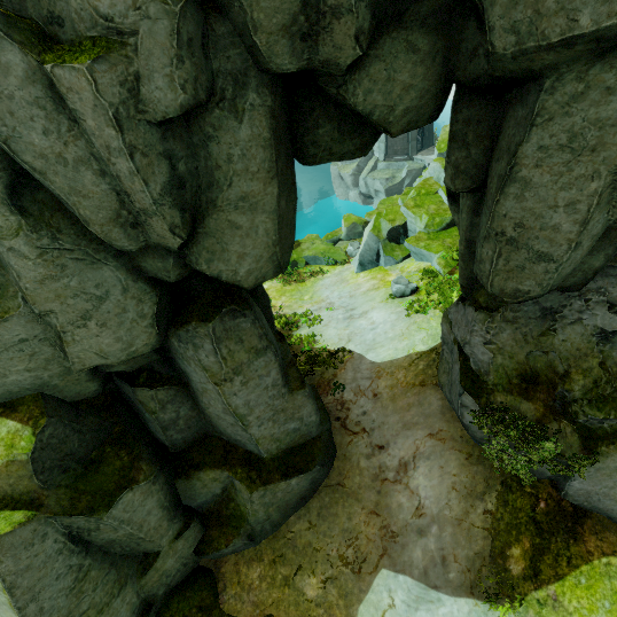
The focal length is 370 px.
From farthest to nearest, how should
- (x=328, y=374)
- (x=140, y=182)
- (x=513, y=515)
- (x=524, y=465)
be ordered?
(x=328, y=374)
(x=513, y=515)
(x=524, y=465)
(x=140, y=182)

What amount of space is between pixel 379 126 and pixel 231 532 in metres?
10.8

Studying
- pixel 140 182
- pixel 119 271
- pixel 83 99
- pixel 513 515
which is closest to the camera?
pixel 83 99

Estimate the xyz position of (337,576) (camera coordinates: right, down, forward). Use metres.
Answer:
(0.79, 7.20, 9.93)

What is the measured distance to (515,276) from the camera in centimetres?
671

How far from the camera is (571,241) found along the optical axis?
560cm

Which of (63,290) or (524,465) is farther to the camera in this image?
(524,465)

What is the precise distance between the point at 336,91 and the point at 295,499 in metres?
10.6

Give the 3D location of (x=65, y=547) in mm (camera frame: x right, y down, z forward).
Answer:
(-5163, 5087, 7886)

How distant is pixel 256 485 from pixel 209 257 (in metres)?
6.78

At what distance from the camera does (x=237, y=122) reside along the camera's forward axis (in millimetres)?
5542

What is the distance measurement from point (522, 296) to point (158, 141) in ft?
21.8

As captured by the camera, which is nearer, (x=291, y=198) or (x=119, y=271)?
(x=119, y=271)

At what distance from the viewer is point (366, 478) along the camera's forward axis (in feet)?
37.7

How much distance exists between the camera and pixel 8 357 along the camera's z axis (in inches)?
278

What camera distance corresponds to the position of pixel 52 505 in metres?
7.71

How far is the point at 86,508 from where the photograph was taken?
26.3 feet

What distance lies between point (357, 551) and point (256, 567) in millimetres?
2869

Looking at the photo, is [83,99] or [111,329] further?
[111,329]

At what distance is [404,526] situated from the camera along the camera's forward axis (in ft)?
33.7

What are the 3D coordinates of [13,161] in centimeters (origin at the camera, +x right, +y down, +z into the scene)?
(-421, -211, 525)

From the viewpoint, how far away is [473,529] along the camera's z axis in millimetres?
9379

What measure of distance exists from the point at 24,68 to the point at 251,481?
389 inches
